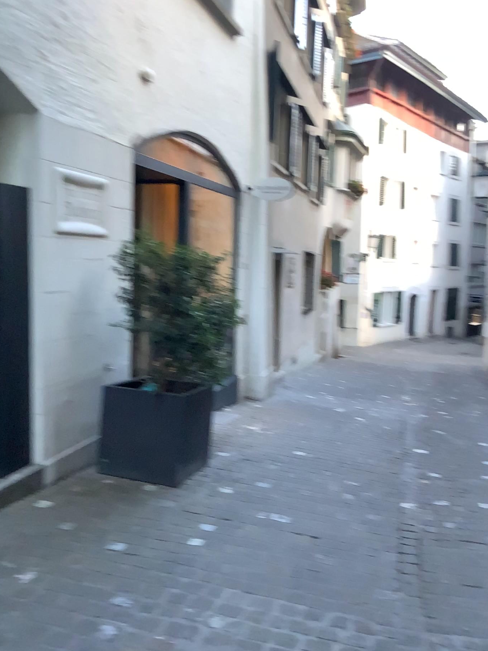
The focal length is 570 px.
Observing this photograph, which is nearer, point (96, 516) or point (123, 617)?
point (123, 617)

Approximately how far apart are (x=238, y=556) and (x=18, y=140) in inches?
104

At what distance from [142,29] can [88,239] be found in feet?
5.11

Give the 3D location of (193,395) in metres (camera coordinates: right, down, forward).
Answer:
(-0.35, 0.48, 3.94)

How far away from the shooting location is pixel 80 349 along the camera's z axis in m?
3.96

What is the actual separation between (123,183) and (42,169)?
0.83 m

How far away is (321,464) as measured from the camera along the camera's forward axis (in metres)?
4.58

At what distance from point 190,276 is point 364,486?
1936 mm

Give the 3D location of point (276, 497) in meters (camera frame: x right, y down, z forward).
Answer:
(0.21, 1.12, 3.75)

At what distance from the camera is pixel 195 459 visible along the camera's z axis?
4.01 metres

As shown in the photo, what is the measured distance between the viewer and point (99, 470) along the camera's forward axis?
12.8 ft

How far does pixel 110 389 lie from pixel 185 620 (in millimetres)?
1928

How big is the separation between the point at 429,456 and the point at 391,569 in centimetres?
234

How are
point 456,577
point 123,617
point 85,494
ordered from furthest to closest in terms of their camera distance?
point 85,494 → point 456,577 → point 123,617

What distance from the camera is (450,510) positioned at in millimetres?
3765

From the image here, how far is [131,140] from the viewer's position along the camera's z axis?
164 inches

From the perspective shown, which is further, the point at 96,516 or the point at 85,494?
the point at 85,494

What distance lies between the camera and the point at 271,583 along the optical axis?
262 centimetres

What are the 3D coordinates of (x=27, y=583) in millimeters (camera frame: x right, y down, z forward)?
(-919, 1089, 2455)

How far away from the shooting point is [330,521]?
11.2 ft

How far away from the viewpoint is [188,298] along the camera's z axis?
390 centimetres

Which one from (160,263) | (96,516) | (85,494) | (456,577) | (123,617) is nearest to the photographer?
(123,617)
